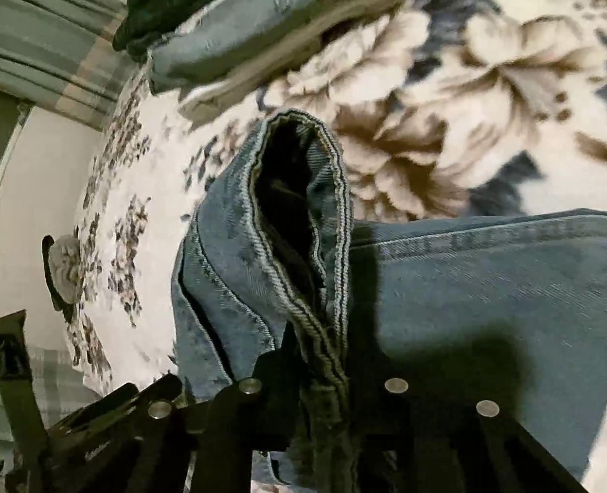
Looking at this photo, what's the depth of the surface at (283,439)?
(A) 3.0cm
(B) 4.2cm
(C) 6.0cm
(C) 6.0cm
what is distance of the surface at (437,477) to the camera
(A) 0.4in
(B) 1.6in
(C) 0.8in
(B) 1.6in
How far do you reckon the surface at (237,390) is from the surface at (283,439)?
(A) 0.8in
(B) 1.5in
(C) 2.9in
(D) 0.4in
(A) 0.8in
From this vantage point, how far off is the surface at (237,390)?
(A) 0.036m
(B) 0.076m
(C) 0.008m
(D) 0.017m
(B) 0.076m
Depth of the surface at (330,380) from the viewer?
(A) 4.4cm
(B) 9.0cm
(B) 9.0cm
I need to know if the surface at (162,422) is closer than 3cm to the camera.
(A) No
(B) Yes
(A) No
